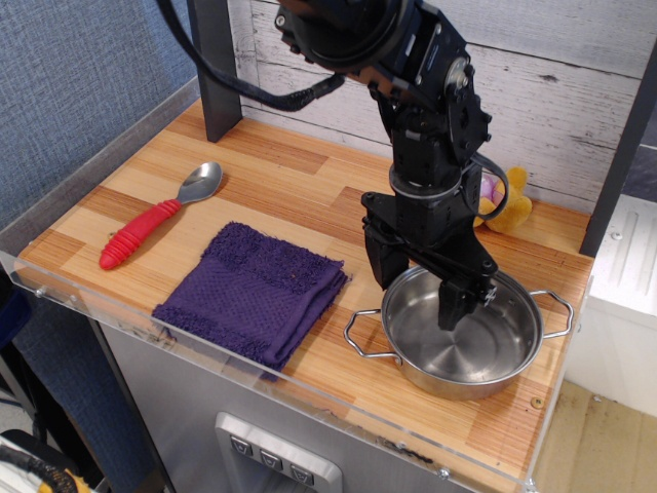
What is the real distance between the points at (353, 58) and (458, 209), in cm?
15.3
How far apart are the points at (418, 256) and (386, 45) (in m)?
0.186
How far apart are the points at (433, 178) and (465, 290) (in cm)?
7.6
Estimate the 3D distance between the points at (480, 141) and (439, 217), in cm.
4.8
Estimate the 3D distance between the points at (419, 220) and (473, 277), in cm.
4.8
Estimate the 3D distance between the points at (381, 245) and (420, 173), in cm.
8.3
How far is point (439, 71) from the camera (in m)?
0.279
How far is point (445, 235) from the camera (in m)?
0.370
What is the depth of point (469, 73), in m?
0.293
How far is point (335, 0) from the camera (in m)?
0.205
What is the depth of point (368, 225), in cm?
40.7
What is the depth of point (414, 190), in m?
0.336
